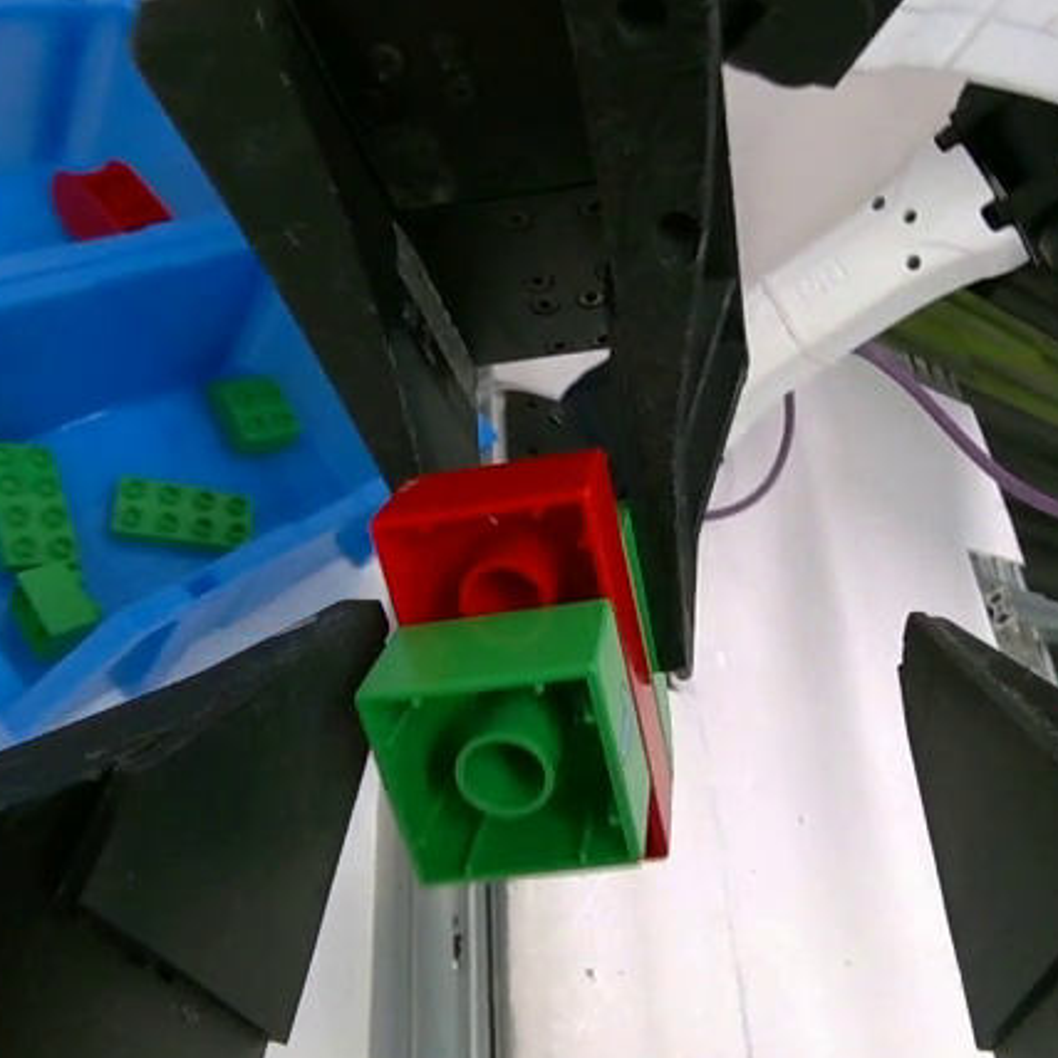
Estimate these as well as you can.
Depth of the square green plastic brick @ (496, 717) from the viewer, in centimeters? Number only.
12.4
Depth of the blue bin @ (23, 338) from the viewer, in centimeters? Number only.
40.2
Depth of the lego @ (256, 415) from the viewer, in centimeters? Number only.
52.4
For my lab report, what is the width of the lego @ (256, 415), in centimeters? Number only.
3.6
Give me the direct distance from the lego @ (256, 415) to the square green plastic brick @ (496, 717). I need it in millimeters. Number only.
457
